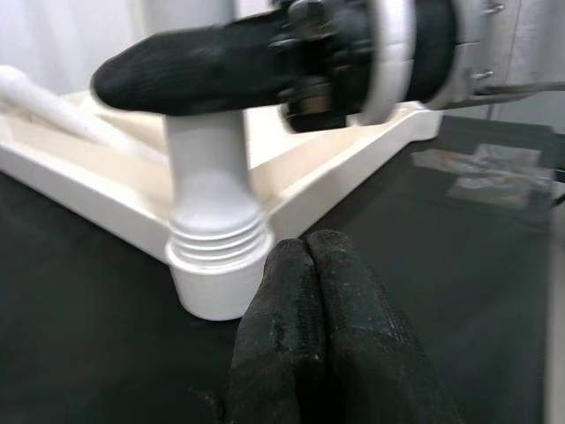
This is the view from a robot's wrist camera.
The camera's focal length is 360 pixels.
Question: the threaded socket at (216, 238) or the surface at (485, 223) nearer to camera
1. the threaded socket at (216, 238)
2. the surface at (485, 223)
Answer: 1

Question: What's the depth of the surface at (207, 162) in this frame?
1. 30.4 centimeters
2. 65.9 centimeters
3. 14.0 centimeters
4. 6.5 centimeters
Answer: 3

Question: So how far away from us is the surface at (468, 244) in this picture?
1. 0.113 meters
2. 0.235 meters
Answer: 2

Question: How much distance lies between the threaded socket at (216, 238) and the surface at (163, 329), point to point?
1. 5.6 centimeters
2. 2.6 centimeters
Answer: 1

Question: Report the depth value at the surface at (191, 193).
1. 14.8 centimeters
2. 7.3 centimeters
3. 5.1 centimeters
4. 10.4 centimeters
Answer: 1

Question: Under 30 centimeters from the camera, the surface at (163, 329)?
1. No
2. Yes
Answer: 2

